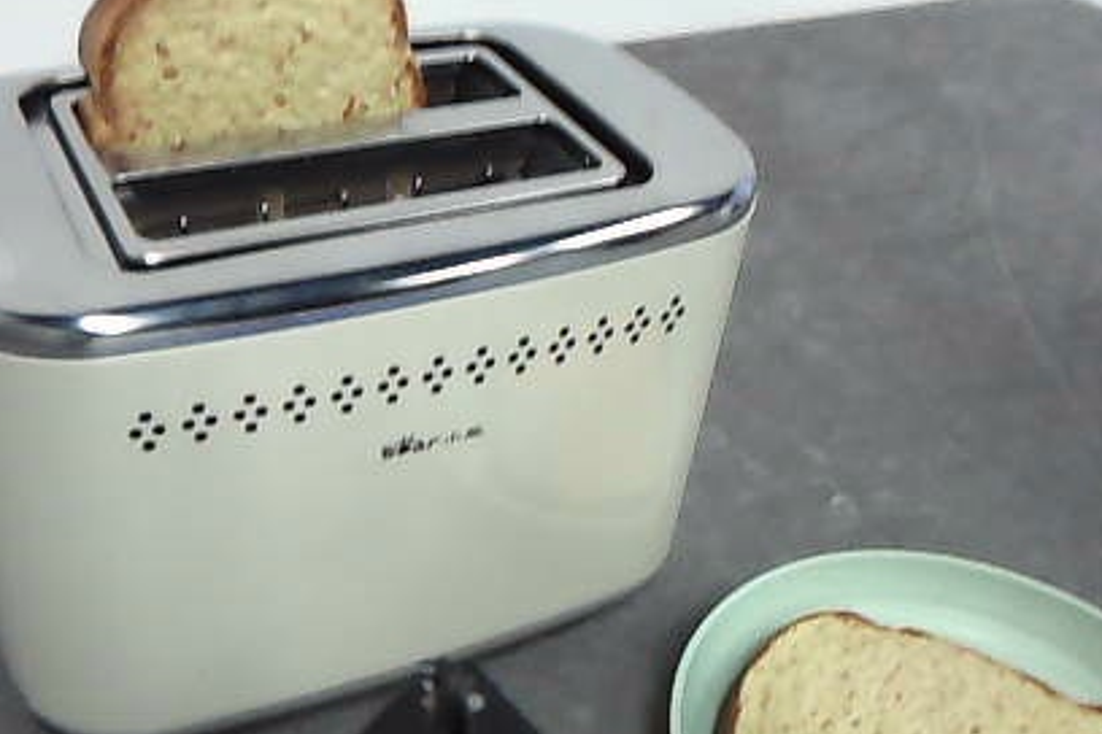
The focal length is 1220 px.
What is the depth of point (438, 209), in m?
0.341
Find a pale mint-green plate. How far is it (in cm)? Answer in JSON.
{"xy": [1033, 627], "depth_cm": 47.0}
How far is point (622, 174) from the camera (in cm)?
36.4
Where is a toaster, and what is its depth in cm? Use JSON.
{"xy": [325, 414], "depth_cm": 33.4}
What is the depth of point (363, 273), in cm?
31.7
